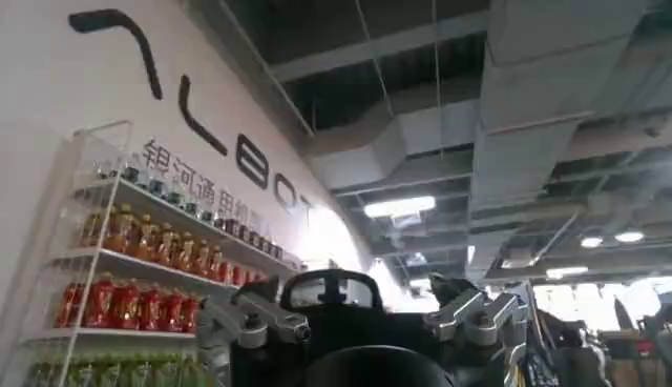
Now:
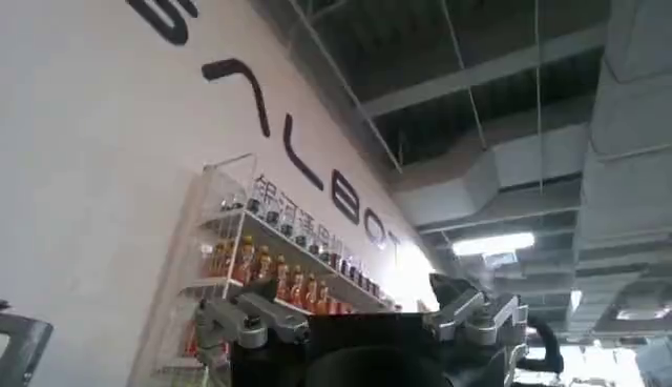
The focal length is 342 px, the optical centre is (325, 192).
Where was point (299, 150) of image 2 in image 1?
[198, 115]
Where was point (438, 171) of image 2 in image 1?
[349, 140]
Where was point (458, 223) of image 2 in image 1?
[369, 187]
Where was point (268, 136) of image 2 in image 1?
[160, 98]
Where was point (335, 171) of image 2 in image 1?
[241, 136]
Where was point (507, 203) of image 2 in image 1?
[412, 170]
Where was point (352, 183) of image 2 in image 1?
[260, 148]
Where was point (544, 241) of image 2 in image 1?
[444, 203]
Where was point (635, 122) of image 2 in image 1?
[513, 96]
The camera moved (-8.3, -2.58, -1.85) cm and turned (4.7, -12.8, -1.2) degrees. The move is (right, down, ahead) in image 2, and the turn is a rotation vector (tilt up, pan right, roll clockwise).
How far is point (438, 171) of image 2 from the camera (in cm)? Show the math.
In image 1: (349, 140)
Lens distortion: small
Corrected for the turn = (349, 140) rotated by (-4.7, 12.8, 1.2) degrees = (429, 168)
Parallax in x = 429 − 438 = -9 px, too small to triangulate
Estimated depth ≈ 276.2 cm
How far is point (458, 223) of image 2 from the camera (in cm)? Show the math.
In image 1: (369, 187)
Lens distortion: small
Corrected for the turn = (369, 187) rotated by (-4.7, 12.8, 1.2) degrees = (450, 218)
Parallax in x = 450 − 458 = -8 px, too small to triangulate
Estimated depth ≈ 317.2 cm
